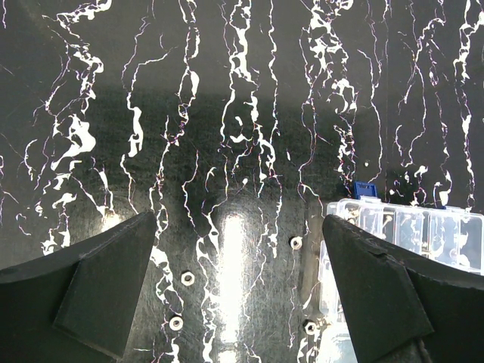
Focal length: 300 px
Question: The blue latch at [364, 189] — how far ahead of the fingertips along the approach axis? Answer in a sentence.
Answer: Depth-wise, along the approach, the blue latch at [364, 189] lies in front of the fingers by 5.2 inches.

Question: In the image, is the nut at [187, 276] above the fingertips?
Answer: No.

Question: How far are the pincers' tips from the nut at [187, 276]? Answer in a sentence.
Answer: The straight-line distance between the gripper tips and the nut at [187, 276] is 7.2 inches.

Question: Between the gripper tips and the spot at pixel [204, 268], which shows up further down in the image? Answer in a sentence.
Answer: In the image, the spot at pixel [204, 268] appears further down.

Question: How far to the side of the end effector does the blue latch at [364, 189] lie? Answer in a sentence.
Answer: Centering the tool tip on the blue latch at [364, 189] calls for a sideways translation of 5.5 inches to the right.

